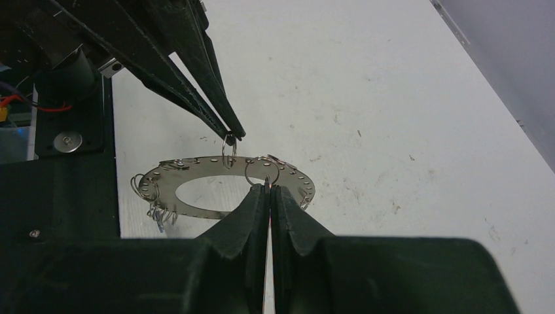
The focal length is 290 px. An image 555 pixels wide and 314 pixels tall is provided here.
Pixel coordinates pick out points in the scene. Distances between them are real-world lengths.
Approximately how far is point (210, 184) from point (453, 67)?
1.818ft

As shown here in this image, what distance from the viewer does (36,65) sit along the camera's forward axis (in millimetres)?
276

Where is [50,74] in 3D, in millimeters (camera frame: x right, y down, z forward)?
(-250, -91, 312)

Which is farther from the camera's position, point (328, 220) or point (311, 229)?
point (328, 220)

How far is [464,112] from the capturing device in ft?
1.727

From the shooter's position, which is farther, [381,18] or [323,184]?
[381,18]

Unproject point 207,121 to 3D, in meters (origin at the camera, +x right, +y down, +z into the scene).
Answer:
(-0.038, -0.020, 0.159)

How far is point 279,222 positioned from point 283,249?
18 millimetres

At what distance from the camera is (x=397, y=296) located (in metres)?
0.030

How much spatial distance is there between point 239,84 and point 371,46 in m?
0.289

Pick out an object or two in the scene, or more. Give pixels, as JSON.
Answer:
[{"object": "keyring", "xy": [156, 195]}]

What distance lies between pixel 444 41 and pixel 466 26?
0.327 feet

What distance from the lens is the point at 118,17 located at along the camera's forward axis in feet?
0.403

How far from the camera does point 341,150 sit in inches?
16.74

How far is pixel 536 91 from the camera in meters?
0.551

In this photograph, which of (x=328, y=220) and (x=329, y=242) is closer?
(x=329, y=242)

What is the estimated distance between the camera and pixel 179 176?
19.7 centimetres

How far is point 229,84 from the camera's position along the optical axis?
43.6 cm
